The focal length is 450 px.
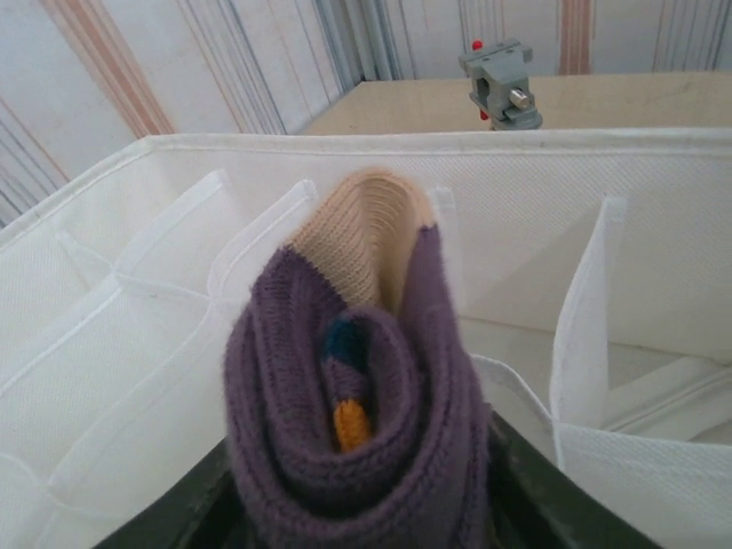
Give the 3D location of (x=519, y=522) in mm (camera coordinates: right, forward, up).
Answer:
(22, 60, -34)

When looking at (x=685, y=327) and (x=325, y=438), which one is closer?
(x=325, y=438)

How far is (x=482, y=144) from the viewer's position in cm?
15.8

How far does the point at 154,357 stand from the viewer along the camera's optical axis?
0.695 feet

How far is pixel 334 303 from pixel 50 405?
154 mm

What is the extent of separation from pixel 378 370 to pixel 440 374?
0.014m

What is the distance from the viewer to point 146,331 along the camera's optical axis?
0.205 meters

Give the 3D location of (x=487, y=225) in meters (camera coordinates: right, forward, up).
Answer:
(0.050, 0.176, 0.018)

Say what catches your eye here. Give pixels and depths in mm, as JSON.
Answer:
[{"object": "white fabric box", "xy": [572, 206], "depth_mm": 155}]

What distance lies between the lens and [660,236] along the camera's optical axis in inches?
5.86

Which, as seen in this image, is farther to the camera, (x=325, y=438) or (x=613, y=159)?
(x=613, y=159)

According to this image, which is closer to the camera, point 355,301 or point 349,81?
point 355,301

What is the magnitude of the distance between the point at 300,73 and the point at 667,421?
1.597 ft

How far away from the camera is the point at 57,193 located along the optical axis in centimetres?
23.5

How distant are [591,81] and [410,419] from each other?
0.426m

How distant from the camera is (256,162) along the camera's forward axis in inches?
8.75

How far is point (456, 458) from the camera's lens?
0.060m

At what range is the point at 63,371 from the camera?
0.183 metres
